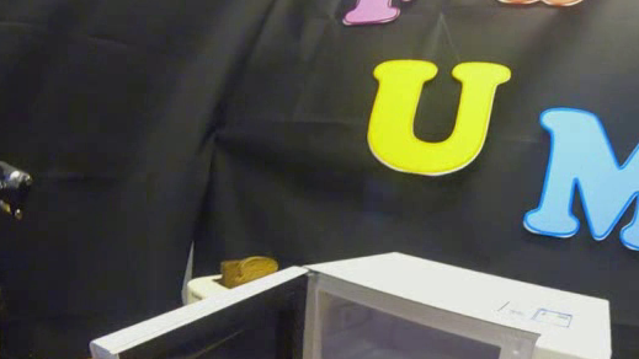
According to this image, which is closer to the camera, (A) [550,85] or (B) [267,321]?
(B) [267,321]

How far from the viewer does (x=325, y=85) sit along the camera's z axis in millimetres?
1068

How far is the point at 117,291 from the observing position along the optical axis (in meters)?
1.098

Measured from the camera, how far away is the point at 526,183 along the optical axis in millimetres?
728

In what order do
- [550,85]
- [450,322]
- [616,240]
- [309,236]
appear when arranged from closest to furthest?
[450,322] → [616,240] → [550,85] → [309,236]

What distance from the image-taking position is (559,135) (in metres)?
0.703

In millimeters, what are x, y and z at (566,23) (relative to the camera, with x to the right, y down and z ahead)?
(534, -458, 745)

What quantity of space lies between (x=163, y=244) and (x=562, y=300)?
1040mm

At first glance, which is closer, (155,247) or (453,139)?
(453,139)

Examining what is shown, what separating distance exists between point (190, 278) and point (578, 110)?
44.11 inches

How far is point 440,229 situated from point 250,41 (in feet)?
2.961

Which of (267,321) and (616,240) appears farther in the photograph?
(616,240)

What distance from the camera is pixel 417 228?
0.851 metres

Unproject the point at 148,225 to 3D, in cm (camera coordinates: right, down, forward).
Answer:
(-52.7, 12.7, 111.8)

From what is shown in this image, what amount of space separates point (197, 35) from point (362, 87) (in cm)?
64.9

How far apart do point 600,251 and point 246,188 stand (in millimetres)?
889

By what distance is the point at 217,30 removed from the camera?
122.3 centimetres

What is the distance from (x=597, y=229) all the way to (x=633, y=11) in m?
0.632

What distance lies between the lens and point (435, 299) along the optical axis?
16.56 inches

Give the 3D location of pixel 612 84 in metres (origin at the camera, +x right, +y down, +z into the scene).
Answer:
(0.592, -0.269, 0.657)

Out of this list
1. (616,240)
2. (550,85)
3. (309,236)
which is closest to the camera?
(616,240)

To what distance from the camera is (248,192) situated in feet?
3.568

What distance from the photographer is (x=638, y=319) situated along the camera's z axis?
0.523 meters
